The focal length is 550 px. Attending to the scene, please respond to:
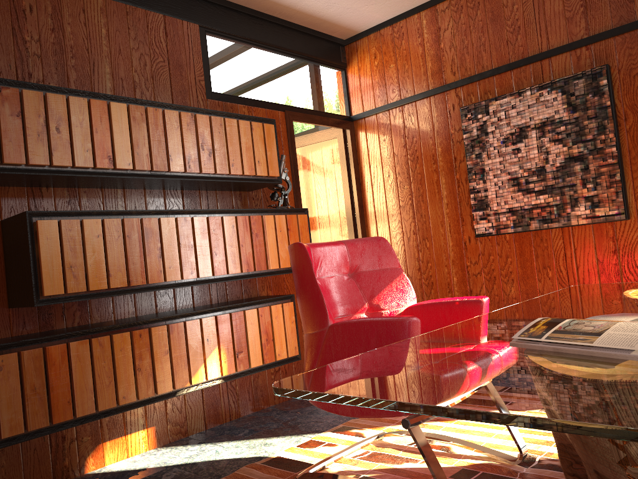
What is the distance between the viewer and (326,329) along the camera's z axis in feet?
6.68

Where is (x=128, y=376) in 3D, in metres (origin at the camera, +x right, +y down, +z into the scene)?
(-0.85, 0.61, 2.46)

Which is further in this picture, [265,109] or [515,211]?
[265,109]

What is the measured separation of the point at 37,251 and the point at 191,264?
0.72 metres

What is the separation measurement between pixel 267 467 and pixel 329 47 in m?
3.09

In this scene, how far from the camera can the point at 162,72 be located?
314 cm

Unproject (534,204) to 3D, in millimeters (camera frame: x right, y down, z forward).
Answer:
(1313, -210, 3361)

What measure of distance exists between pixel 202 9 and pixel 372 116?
1481 millimetres

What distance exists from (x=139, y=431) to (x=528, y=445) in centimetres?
186

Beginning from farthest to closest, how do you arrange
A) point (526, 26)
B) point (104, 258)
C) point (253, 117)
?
1. point (526, 26)
2. point (253, 117)
3. point (104, 258)

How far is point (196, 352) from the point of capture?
2734 mm

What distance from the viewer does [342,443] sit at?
2.61 m

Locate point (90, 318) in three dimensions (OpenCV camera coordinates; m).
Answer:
(-1.11, 0.38, 2.69)

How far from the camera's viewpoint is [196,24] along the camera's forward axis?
3.35 m

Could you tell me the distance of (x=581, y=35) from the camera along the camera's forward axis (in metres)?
3.19

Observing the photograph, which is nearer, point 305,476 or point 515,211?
point 305,476

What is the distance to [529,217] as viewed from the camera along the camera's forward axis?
3383mm

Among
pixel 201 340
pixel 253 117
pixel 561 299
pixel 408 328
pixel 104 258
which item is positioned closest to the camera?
pixel 408 328

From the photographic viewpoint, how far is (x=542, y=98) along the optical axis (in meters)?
3.29

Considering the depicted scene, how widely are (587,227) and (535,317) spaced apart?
1858mm

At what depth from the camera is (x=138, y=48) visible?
3035 mm

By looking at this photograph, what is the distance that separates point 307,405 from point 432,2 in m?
2.82

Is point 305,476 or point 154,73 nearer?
point 305,476
